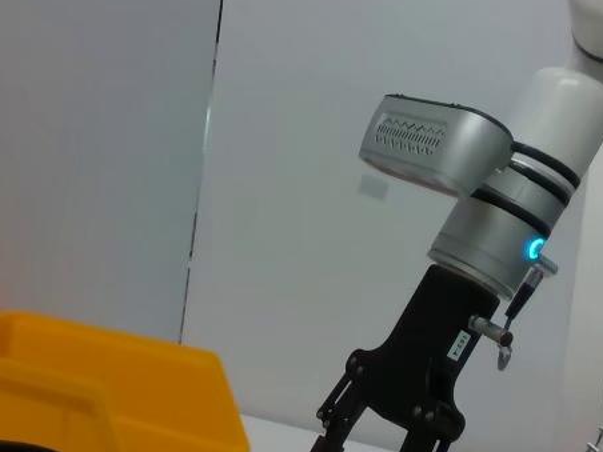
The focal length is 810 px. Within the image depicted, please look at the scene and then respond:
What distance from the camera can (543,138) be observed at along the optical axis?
1.677 feet

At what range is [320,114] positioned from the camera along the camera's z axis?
2.842 ft

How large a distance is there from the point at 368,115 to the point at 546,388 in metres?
0.321

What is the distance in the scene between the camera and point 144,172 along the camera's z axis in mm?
804

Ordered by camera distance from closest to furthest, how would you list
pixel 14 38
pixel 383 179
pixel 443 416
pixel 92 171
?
pixel 443 416, pixel 14 38, pixel 92 171, pixel 383 179

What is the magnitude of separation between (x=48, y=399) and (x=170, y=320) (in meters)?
0.430

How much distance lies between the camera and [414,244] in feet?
2.739

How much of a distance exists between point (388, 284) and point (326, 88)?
21.8cm

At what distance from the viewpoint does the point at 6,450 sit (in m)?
0.380

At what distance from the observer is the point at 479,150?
46.2 cm

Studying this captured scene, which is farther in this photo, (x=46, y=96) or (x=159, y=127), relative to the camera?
(x=159, y=127)

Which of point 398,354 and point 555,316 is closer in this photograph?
point 398,354

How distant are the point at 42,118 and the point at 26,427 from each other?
0.277m

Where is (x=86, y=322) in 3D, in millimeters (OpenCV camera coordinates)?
(-199, 89, 745)

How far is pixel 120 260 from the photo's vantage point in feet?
2.572

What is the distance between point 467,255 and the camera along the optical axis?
497 mm

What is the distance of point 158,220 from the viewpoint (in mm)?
839

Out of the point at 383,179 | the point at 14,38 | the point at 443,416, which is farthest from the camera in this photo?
the point at 383,179

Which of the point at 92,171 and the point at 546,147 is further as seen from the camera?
the point at 92,171

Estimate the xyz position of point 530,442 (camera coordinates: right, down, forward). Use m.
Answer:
(0.218, 0.207, 0.794)

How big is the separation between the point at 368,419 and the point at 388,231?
194mm

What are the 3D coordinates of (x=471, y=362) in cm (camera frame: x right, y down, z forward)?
(16.7, 13.5, 81.4)

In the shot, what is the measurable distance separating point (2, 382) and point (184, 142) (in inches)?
17.25
